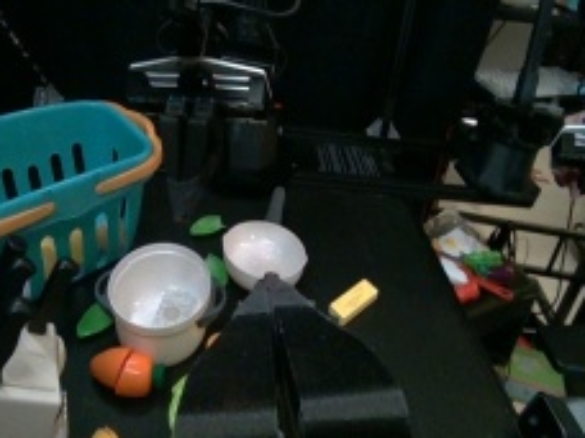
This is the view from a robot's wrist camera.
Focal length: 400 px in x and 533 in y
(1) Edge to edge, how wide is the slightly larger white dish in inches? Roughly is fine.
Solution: approx. 4 inches
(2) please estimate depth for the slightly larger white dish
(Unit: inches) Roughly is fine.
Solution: approx. 19 inches
